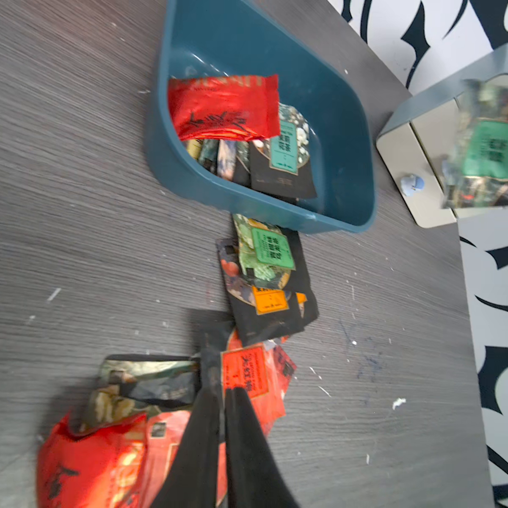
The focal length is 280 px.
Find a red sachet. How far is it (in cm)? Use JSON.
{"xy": [219, 108], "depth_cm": 23.1}
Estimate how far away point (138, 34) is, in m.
0.251
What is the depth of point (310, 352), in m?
0.300
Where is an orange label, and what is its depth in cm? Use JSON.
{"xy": [242, 362], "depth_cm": 23.1}
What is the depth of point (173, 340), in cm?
22.1
